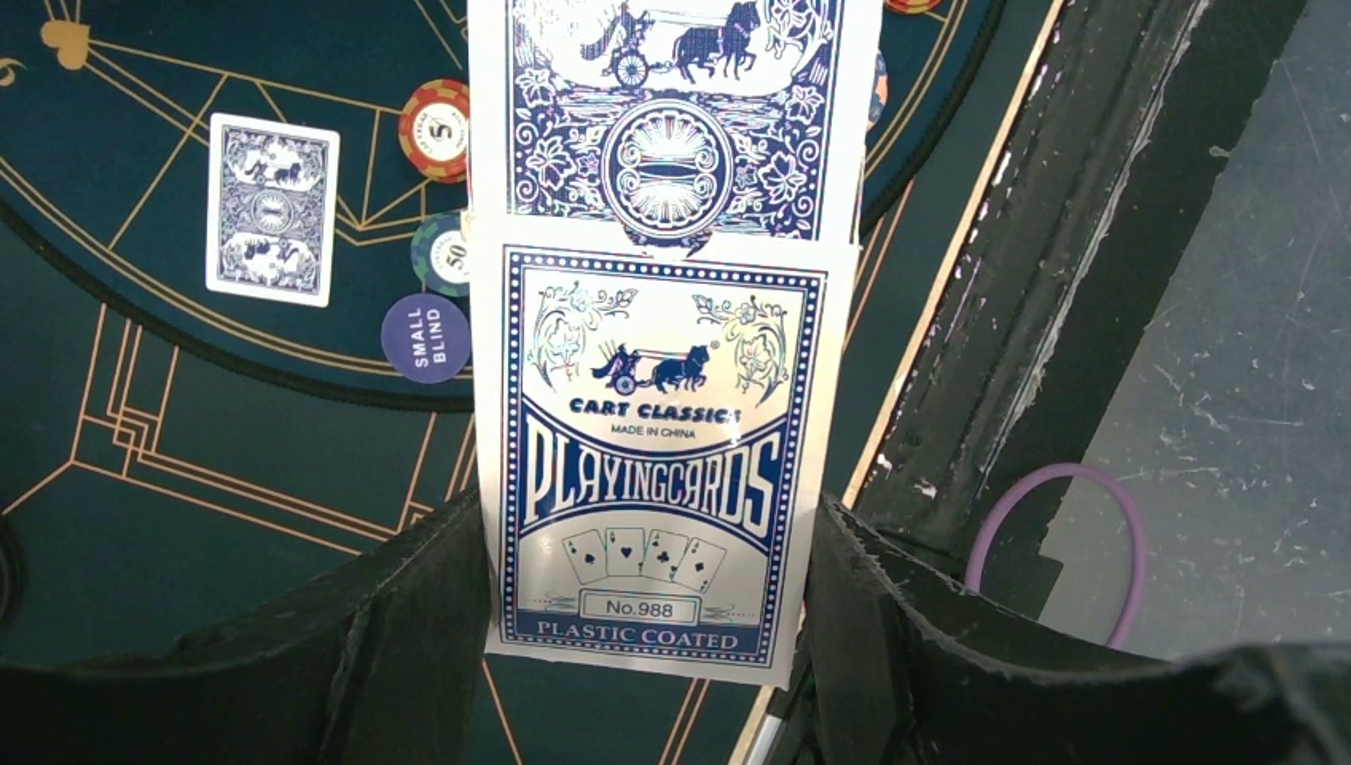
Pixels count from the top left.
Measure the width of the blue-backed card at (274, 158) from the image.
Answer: 63 mm
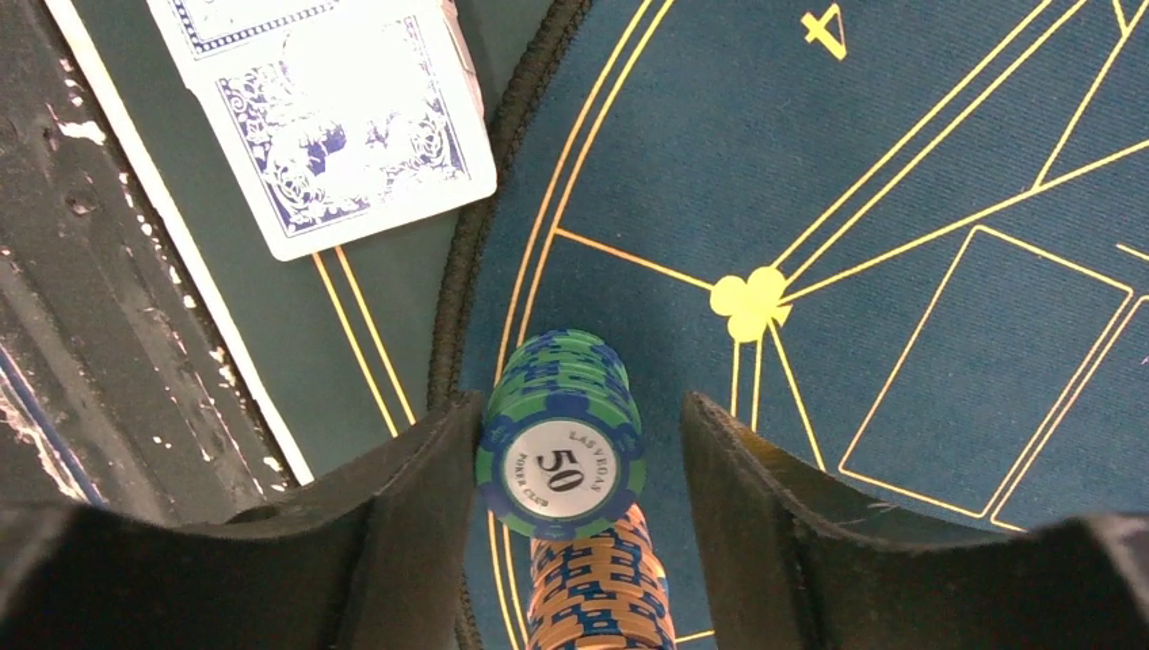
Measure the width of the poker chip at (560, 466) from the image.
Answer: 37 mm
